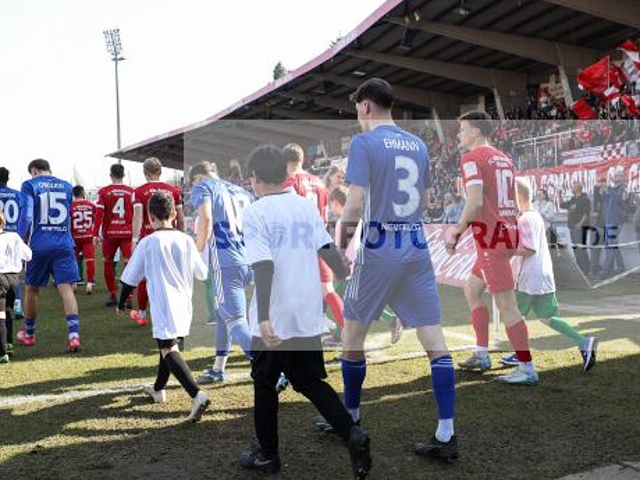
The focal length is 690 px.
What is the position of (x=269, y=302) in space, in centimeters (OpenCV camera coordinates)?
(-26, 33, 376)

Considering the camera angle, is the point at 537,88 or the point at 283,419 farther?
the point at 537,88

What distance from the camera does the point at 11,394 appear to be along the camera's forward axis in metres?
6.10

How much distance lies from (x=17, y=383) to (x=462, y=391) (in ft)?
12.9

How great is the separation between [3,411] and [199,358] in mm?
2155

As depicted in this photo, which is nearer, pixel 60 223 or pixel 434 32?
pixel 60 223

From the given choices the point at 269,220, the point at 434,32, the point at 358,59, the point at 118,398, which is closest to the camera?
the point at 269,220

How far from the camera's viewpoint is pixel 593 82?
19.5 meters

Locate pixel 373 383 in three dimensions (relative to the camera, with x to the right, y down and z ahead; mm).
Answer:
(467, 1212, 5826)

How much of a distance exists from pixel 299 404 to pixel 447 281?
7256 millimetres

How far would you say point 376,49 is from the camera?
24779mm

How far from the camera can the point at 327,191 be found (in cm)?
879

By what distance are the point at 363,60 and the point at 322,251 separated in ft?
75.4

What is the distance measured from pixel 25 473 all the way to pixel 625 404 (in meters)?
3.89

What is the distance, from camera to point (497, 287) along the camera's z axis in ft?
17.9

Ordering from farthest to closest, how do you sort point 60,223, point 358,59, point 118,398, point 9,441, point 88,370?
point 358,59 → point 60,223 → point 88,370 → point 118,398 → point 9,441

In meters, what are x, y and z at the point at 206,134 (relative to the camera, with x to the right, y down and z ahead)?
(-6.08, -5.85, 39.18)

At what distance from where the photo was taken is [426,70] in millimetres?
25807

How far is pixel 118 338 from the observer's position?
28.5 ft

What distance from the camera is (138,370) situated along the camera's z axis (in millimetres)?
6782

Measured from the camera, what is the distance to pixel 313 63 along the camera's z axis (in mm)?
25764

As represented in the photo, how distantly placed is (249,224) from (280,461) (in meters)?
1.37

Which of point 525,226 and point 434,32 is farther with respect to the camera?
point 434,32
